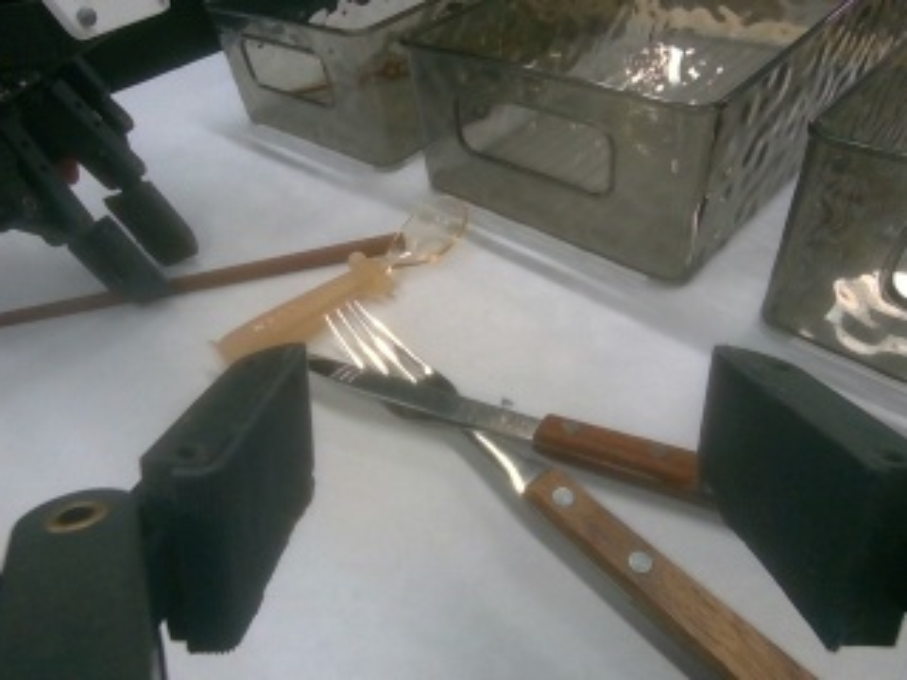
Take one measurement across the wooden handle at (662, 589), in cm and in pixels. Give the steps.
Actual size ≈ 1.3 cm
Edge pixels: (647, 609), (679, 570)
Size in pixels = √((679 − 647)² + (609 − 570)²) = 50 px
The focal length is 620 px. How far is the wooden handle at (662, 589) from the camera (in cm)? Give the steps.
Distance from the camera = focal length × actual size ÷ size in pixels = 620 × 1.3 ÷ 50 = 16.1 cm
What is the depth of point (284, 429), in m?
0.08
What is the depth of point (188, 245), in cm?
30.5
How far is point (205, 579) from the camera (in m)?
0.07
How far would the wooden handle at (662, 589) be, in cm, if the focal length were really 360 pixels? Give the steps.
Distance from the camera = focal length × actual size ÷ size in pixels = 360 × 1.3 ÷ 50 = 9.4 cm
